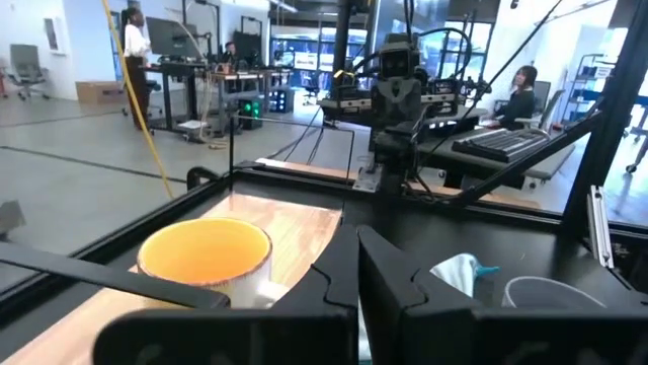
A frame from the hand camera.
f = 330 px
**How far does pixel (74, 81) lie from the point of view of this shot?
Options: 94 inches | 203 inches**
203 inches

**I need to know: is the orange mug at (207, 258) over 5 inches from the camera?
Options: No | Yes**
Yes

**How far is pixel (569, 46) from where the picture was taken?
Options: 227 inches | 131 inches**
131 inches

